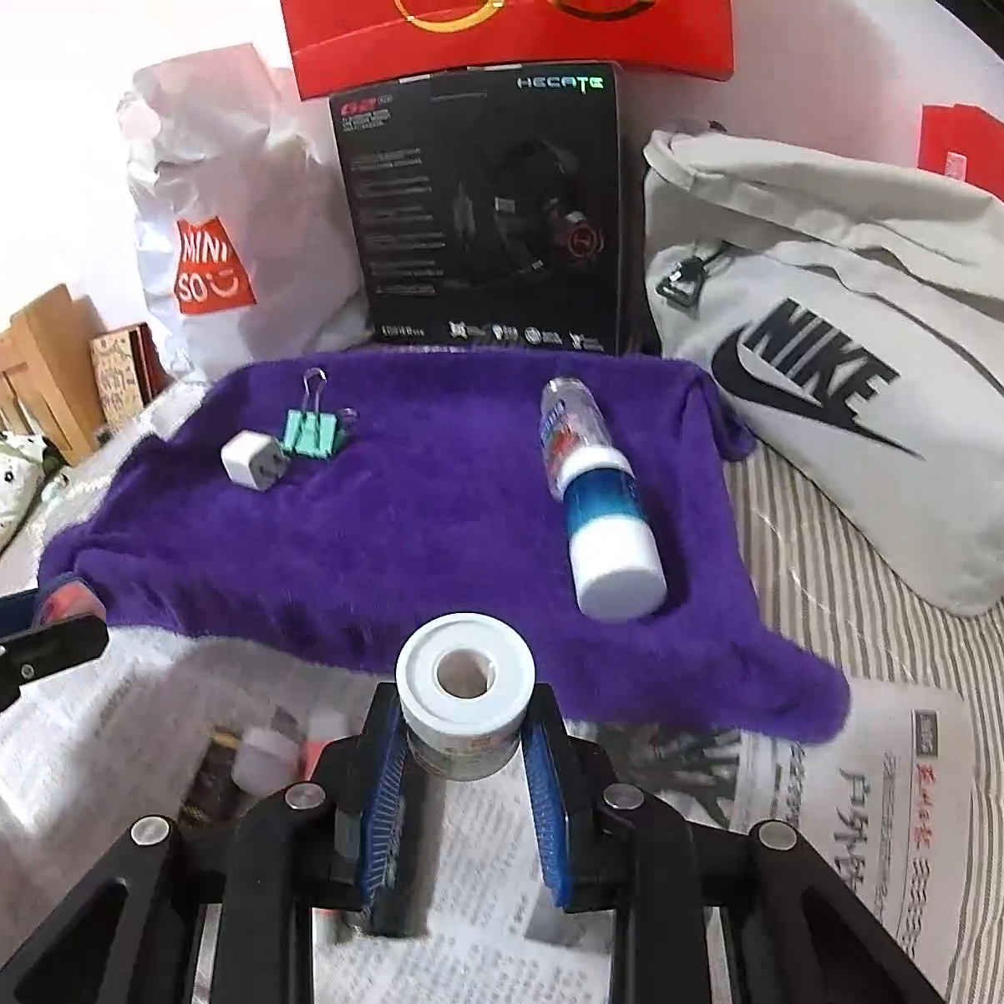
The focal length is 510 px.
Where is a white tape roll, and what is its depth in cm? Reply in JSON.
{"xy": [464, 669], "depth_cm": 10.8}
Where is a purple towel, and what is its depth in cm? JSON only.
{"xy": [433, 514], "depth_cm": 26.0}
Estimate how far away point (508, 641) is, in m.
0.11
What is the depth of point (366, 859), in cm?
6.8
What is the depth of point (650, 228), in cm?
28.0
